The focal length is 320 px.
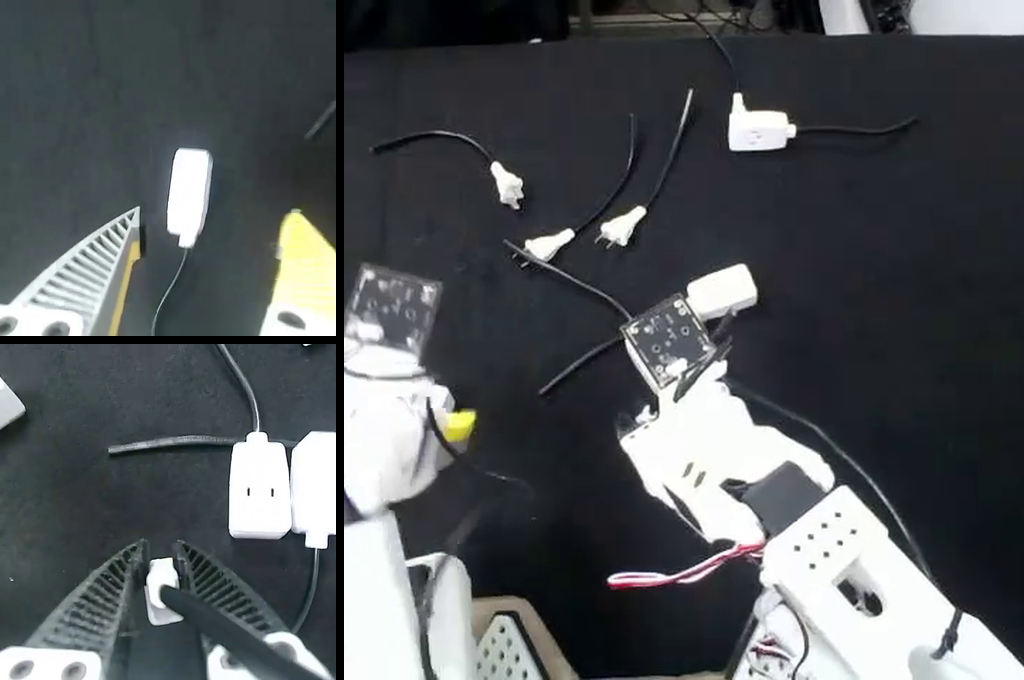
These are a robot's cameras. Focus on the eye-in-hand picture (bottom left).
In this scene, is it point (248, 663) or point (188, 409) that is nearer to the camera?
point (248, 663)

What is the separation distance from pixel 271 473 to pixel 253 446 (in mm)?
18

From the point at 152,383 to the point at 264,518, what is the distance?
113mm

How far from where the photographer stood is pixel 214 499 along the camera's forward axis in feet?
0.594

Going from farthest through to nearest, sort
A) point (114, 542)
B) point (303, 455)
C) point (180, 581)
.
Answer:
point (114, 542) → point (303, 455) → point (180, 581)

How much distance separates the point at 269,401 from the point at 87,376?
0.382ft

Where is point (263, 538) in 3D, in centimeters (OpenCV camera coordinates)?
(5.3, 1.5, 17.3)

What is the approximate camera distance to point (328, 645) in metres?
0.158

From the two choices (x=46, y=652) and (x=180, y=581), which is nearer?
(x=46, y=652)

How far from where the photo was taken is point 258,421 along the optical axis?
183 mm

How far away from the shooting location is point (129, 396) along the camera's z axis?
7.94 inches

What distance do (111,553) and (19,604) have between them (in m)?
0.056

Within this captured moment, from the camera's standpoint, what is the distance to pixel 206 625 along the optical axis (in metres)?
0.080

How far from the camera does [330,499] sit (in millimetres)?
148

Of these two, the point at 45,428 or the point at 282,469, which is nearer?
the point at 282,469

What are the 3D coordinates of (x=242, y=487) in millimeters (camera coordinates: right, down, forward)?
(38, -12, 159)

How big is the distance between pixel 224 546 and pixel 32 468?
0.407 ft

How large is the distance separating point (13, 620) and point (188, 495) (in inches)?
4.62

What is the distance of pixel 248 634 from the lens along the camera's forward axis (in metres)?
0.073

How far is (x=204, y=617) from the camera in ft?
0.266

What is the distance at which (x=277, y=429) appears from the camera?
0.611 feet

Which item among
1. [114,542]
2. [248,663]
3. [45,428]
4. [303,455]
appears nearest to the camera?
[248,663]

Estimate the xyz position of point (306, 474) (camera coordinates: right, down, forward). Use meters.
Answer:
(0.068, -0.019, 0.154)
